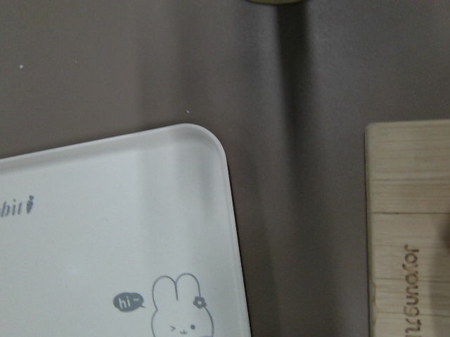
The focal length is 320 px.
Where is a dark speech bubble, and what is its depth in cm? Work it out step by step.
Location: (127, 302)
Edge pixels: (129, 293), (129, 311)
Size in the image = 311 − 293 = 18 px
Physical size ≈ 1.5 cm
Depth = focal length × physical size ÷ size in the image = 320 × 1.5 ÷ 18 = 26.7 cm
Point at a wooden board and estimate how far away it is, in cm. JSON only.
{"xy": [408, 152], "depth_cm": 22.0}
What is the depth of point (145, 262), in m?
0.28
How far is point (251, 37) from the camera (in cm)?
26.9
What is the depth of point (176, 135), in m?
0.28
